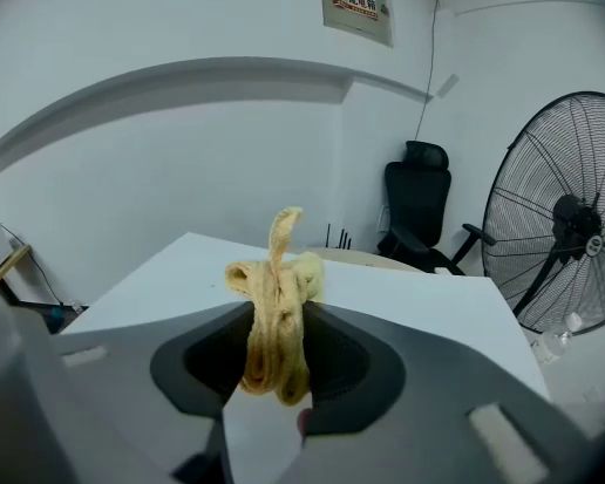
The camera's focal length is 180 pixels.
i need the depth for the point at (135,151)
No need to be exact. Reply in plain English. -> 23 in or so.
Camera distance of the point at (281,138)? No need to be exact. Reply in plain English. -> Close to 33 in.
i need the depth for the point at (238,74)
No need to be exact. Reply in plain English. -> It's 23 in away.
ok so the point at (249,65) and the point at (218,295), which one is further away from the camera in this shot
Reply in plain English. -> The point at (249,65) lies farther out.
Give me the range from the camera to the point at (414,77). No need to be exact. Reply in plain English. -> The depth is 28 in.
